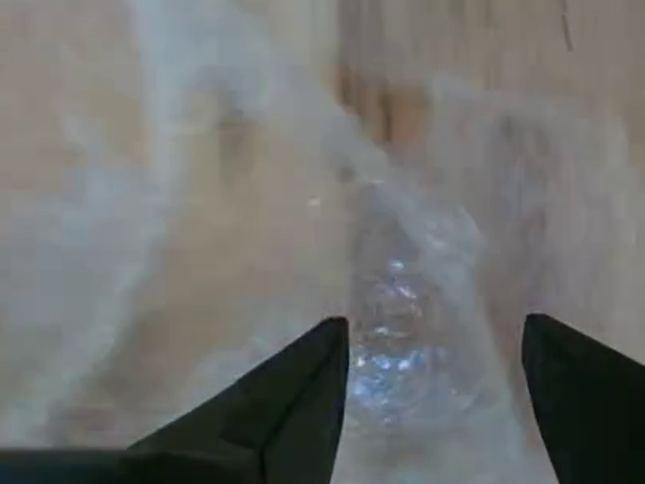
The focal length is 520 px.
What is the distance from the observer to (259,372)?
0.078 metres

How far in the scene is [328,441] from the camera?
0.280ft

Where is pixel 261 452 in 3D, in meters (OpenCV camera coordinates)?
(-0.006, 0.022, 0.056)

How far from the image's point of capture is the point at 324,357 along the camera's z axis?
0.082 m

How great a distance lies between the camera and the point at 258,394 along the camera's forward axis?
7.0 centimetres

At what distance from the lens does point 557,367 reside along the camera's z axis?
0.084 metres

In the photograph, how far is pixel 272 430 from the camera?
2.39 inches

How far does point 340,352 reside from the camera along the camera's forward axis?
0.090 meters

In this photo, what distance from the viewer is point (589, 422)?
0.241 ft

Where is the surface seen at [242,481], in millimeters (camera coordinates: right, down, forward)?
(-7, 22, 48)

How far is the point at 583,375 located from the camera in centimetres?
7.6
